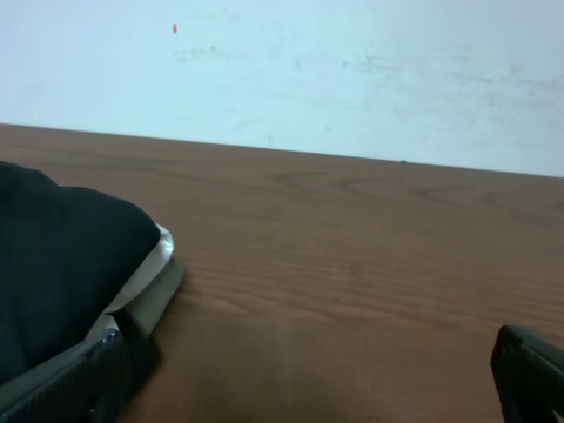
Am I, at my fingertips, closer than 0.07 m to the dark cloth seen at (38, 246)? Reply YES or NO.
NO
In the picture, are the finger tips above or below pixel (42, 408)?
above
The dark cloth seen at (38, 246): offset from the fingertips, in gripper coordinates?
left: 0.126 m; down: 0.022 m; forward: 0.084 m
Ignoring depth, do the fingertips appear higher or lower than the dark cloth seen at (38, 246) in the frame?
lower
